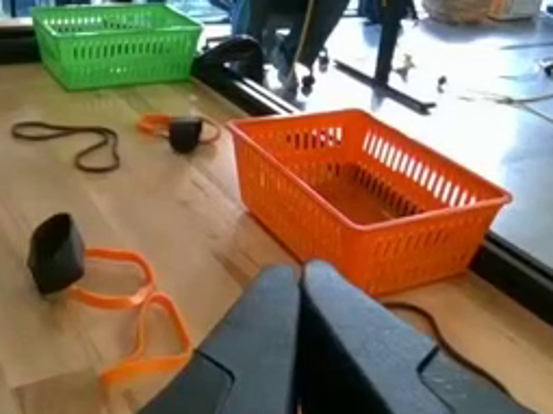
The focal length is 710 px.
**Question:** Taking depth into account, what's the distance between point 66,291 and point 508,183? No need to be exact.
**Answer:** 249 centimeters

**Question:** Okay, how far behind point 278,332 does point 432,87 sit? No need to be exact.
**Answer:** 349 centimeters

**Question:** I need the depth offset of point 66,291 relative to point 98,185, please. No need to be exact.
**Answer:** -11 centimeters

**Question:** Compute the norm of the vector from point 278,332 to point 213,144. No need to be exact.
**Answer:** 50 centimeters

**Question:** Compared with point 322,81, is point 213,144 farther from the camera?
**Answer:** nope

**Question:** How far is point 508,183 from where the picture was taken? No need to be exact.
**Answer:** 266 centimeters

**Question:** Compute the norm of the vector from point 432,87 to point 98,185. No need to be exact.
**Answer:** 327 centimeters

